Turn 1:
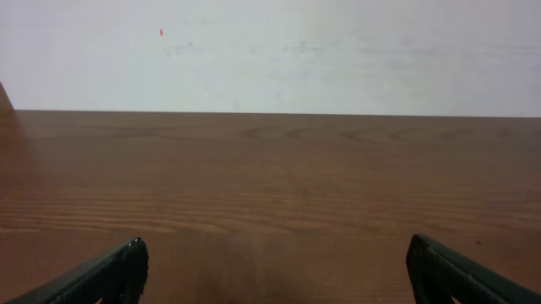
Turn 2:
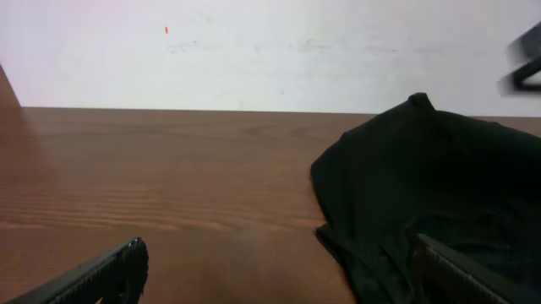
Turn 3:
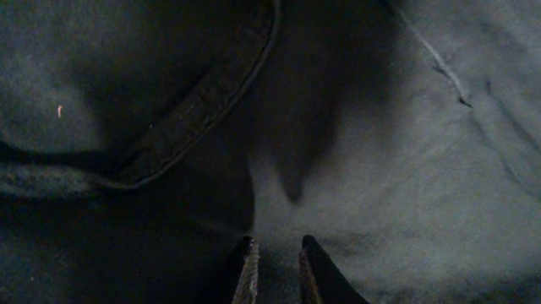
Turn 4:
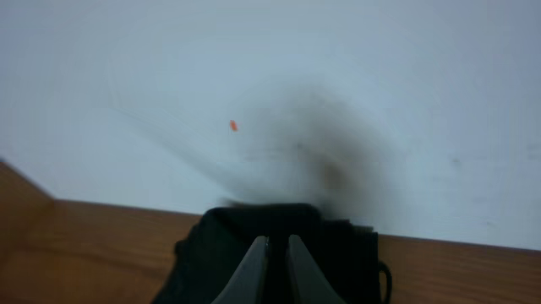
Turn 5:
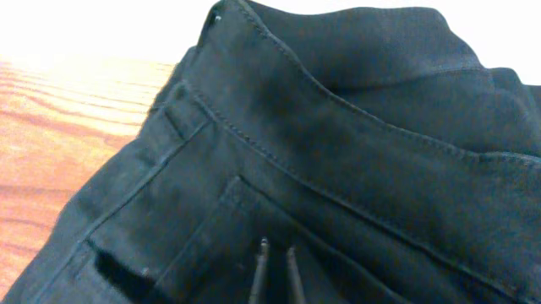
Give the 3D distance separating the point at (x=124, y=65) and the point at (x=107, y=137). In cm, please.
About 7.7 centimeters, straight-line.
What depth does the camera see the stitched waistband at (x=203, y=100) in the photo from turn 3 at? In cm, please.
Roughly 9.2 centimeters from the viewpoint.
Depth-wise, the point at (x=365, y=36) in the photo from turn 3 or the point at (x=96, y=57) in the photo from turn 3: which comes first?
the point at (x=96, y=57) in the photo from turn 3
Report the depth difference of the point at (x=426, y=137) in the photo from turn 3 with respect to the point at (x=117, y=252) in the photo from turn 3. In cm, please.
It's 4.2 centimeters deeper.
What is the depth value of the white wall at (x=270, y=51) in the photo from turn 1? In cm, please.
It's about 54.8 centimeters away.
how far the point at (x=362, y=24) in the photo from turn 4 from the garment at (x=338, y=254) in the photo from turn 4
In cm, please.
20.2 centimeters or so.
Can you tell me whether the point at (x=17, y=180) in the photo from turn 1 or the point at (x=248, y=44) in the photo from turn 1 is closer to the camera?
The closer one is the point at (x=17, y=180) in the photo from turn 1.
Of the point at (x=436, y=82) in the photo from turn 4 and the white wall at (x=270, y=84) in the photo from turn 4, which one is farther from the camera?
The white wall at (x=270, y=84) in the photo from turn 4, it's more distant.
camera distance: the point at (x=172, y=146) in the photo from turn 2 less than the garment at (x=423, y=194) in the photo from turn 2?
nope
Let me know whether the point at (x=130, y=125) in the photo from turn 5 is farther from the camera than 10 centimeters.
yep
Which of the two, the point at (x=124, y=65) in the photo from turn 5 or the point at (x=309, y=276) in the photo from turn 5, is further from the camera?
That's the point at (x=124, y=65) in the photo from turn 5.
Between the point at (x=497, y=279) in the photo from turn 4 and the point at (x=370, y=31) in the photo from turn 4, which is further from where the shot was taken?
The point at (x=497, y=279) in the photo from turn 4 sits farther back.
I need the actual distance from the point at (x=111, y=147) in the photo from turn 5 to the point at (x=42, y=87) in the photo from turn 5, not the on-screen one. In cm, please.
About 11.0 centimeters, straight-line.
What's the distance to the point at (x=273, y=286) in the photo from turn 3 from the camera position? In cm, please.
Estimated at 13.9 centimeters.
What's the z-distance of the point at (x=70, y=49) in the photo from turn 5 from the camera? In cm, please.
Looks like 26.5 centimeters.
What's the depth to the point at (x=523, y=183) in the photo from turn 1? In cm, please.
Estimated at 42.0 centimeters.
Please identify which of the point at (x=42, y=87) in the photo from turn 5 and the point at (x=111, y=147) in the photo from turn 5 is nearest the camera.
The closer one is the point at (x=111, y=147) in the photo from turn 5.
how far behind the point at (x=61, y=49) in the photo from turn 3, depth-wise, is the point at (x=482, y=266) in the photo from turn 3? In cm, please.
11.9 centimeters farther.
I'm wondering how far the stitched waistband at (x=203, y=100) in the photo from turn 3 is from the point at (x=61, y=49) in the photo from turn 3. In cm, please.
Looks like 4.1 centimeters.
